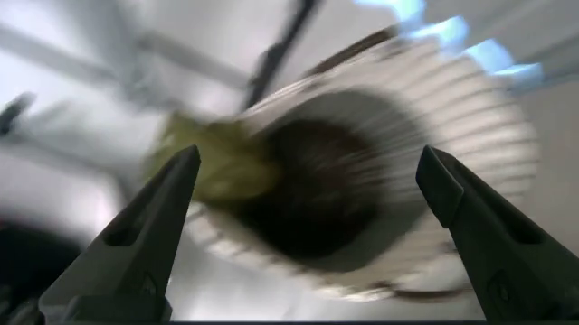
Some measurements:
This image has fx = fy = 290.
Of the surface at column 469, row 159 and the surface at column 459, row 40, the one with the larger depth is the surface at column 459, row 40.
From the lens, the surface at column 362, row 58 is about 344 millimeters away.
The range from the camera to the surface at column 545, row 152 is 903 millimeters.
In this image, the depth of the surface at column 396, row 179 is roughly 696 millimeters.
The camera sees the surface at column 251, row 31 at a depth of 823 millimeters.
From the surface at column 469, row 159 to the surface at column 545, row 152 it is 591 millimeters.
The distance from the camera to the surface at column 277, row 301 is 751 millimeters.
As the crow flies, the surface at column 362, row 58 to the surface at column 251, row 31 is 572 millimeters.
